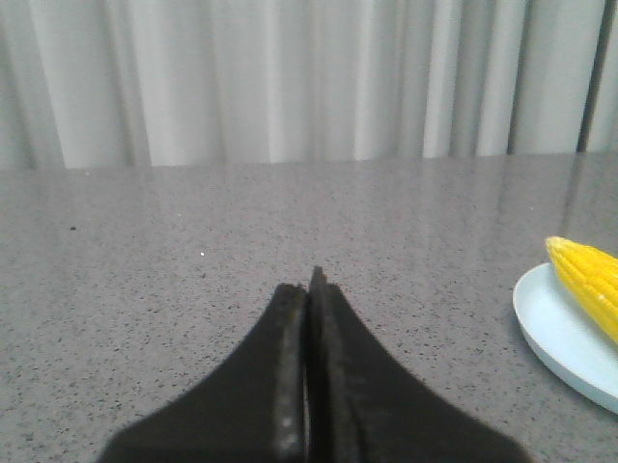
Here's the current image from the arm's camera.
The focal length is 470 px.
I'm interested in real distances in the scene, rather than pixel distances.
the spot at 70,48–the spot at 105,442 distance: 56 cm.
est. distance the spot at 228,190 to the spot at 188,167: 13 cm.
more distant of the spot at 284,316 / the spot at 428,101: The spot at 428,101.
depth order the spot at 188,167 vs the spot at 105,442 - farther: The spot at 188,167.
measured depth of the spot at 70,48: 66 cm.
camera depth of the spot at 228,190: 63 cm.
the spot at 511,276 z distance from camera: 43 cm.
